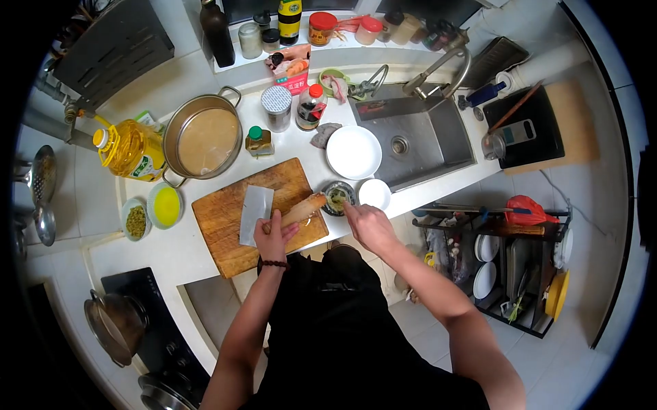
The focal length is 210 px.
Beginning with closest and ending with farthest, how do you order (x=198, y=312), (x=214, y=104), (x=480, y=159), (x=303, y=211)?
(x=303, y=211)
(x=214, y=104)
(x=198, y=312)
(x=480, y=159)

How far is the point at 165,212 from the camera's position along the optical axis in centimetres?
53.3

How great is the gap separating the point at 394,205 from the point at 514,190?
91.0cm

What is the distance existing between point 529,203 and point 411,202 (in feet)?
2.183

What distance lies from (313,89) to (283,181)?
29.6 centimetres

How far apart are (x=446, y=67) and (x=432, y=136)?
0.406 m

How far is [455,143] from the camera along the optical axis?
3.504 feet

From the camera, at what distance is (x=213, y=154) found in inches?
24.69

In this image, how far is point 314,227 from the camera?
2.164 feet

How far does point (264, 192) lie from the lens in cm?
62.5

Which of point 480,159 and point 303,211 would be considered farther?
point 480,159

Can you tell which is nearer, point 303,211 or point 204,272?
point 303,211

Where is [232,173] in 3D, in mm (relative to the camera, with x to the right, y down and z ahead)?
(-331, -89, 628)

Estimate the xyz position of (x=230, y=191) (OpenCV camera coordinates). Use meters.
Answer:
(-0.324, -0.028, 0.606)

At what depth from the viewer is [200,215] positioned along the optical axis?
0.585m

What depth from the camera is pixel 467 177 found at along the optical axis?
0.825 meters

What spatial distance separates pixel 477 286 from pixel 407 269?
3.303 ft

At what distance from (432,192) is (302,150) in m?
0.521

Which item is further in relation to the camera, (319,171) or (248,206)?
(319,171)

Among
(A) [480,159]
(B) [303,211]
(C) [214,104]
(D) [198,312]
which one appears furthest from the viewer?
(A) [480,159]

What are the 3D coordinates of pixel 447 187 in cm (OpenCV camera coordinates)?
(48.1, -5.3, 79.2)

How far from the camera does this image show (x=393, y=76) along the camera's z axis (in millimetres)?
774

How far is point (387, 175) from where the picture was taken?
100.1 centimetres
